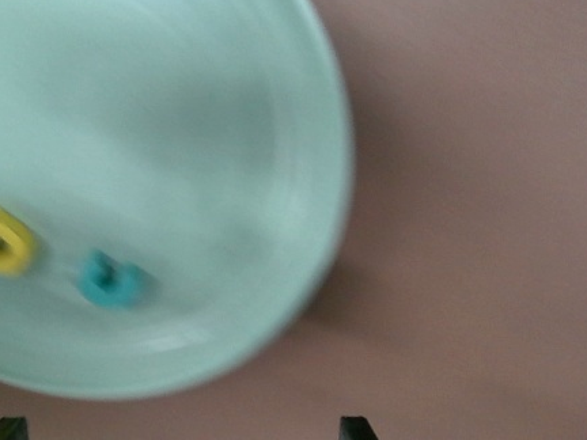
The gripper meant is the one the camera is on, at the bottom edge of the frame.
**Question:** How far forward, along the gripper's axis, is the green plate seen at <52, 60> from the tips of the jaws?
**Answer:** 0.029 m

**Question:** Compute the x-y correction (gripper frame, no approach) needed to point the gripper at the green plate seen at <52, 60>.
**Answer:** Left: 0.048 m / up: 0.119 m

